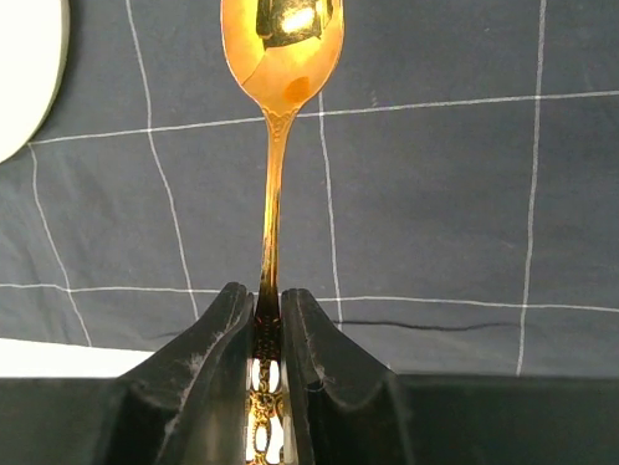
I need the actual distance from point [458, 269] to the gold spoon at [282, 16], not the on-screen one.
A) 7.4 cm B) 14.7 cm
B
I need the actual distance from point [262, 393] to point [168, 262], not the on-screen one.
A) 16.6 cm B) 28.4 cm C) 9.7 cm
A
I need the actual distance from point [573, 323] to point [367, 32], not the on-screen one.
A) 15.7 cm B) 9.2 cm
A
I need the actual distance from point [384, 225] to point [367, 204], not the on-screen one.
1.3 cm
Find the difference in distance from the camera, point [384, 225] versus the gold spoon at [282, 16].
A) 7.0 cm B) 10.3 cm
B
